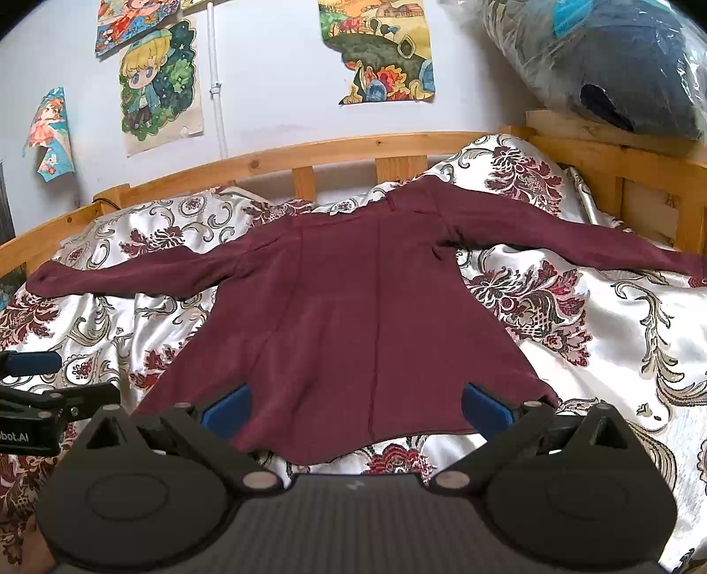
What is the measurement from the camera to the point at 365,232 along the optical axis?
20.33 inches

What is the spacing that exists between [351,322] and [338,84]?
24.34 inches

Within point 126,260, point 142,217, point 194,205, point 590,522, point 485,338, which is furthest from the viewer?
point 194,205

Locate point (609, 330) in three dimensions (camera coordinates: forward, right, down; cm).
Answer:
(23.7, 23.0, 2.1)

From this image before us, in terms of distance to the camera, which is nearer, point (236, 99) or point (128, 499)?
point (128, 499)

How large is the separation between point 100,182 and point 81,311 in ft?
2.004

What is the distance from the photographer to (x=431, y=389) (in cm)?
25.3

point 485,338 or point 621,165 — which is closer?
point 485,338

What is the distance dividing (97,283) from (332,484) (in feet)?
1.767

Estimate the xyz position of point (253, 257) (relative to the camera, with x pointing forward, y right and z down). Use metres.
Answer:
(0.520, -0.171, -0.081)

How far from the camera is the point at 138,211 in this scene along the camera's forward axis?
1.834ft

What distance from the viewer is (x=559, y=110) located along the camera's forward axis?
47.3 cm

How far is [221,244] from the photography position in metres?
0.581

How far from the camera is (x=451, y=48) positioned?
1.983ft

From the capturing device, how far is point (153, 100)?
617 millimetres

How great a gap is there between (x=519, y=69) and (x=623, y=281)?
523 mm

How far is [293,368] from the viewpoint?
0.986ft

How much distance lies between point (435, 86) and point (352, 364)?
2.355 feet

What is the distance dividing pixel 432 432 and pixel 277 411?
118mm

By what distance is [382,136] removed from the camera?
656mm

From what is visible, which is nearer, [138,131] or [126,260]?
[126,260]

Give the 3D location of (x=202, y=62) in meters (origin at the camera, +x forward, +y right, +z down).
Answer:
(0.590, -0.392, -0.615)

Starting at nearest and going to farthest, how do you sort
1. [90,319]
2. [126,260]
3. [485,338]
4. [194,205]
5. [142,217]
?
[485,338] → [90,319] → [126,260] → [142,217] → [194,205]
